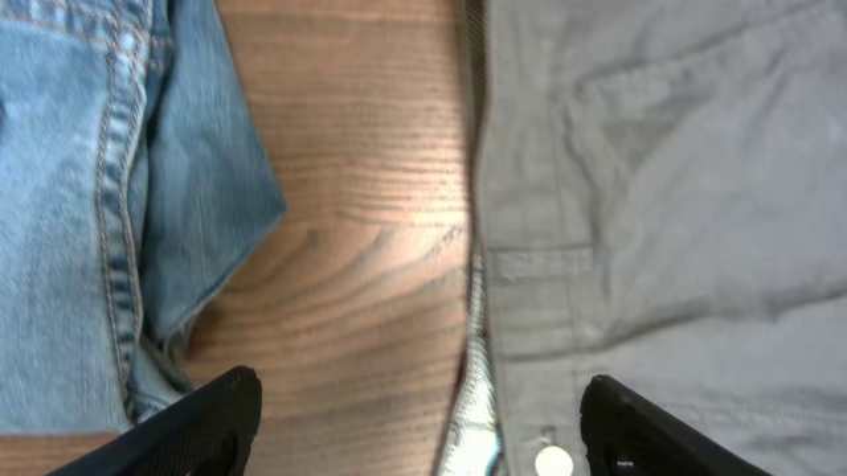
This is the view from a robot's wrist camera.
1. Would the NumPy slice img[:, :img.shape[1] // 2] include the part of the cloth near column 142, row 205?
yes
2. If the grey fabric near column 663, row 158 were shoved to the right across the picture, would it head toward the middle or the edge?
the edge
